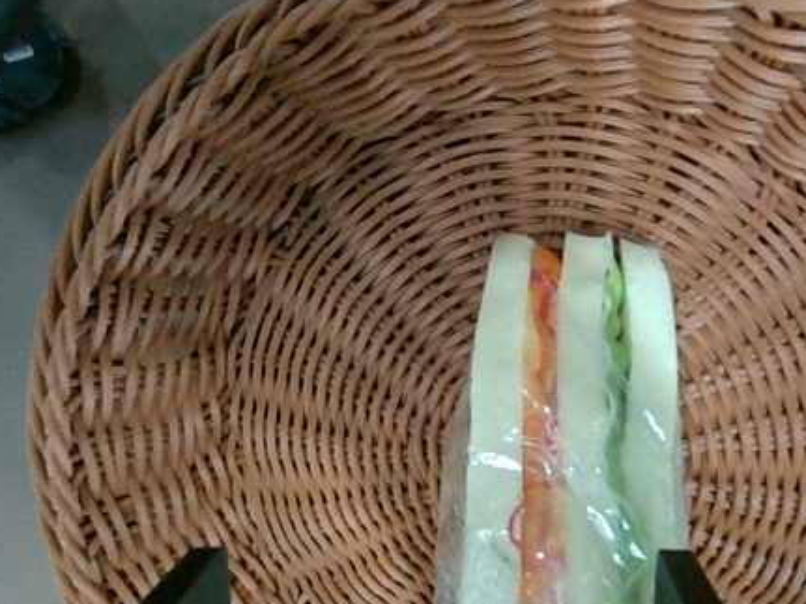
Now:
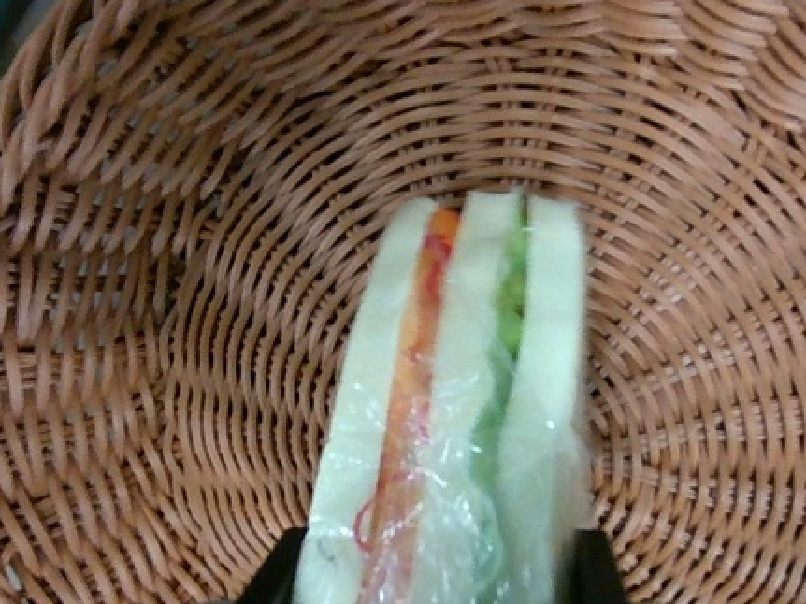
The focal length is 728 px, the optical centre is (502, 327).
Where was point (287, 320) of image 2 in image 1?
[348, 339]
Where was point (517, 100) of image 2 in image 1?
[561, 149]
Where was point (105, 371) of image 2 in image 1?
[181, 382]
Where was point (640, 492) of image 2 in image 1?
hidden
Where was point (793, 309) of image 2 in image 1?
[800, 335]
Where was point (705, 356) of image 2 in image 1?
[724, 375]
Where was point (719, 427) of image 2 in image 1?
[735, 437]
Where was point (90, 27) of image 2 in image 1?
[204, 83]
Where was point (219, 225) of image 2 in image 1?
[289, 253]
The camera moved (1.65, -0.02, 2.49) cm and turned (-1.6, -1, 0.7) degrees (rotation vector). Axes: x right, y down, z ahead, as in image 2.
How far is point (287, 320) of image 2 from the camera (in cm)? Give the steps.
In image 1: (348, 339)
Lens distortion: small
Corrected for the turn = (348, 339) rotated by (1.6, 1, -0.7) degrees = (361, 320)
Parallax in x = 361 - 287 = 74 px
Pixels from centre = 361 - 502 = -141 px
Depth = (focal length × move right - pixels from centre × move ahead) / parallax = (728 × 1.65 - (-141) × 2.49) / 74 = (1201.2 - (-351.09)) / 74 = 1552.29 / 74 = 21.0 cm
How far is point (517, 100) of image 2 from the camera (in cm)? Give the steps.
In image 1: (561, 149)
Lens distortion: small
Corrected for the turn = (561, 149) rotated by (1.6, 1, -0.7) degrees = (572, 126)
Parallax in x = 572 - 517 = 55 px
Pixels from centre = 572 - 502 = 70 px
Depth = (focal length × move right - pixels from centre × move ahead) / parallax = (728 × 1.65 - 70 × 2.49) / 55 = (1201.2 - 174.3) / 55 = 1026.9 / 55 = 18.7 cm
